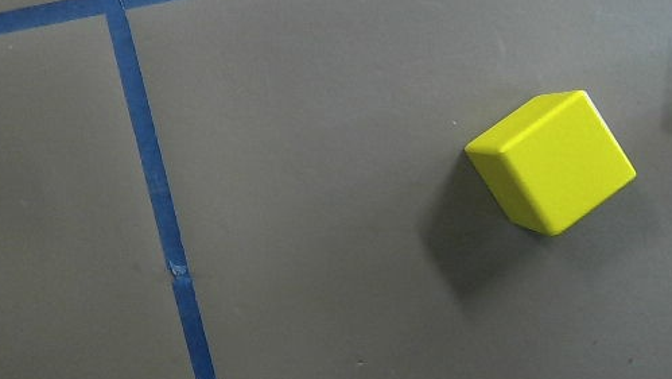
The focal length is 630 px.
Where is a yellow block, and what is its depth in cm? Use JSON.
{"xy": [552, 163], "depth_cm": 28.1}
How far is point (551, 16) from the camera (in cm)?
32.9
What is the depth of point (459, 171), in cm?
32.5
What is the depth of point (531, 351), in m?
0.335
